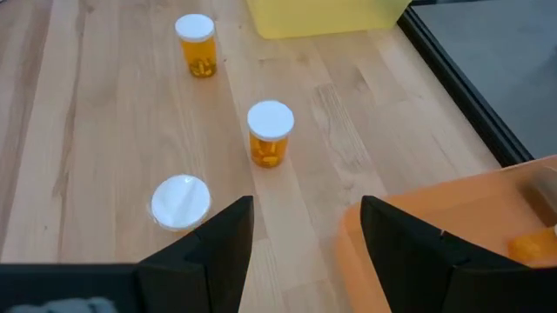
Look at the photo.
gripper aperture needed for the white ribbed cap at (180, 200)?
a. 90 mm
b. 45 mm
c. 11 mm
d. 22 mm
b
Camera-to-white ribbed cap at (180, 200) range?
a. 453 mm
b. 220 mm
b
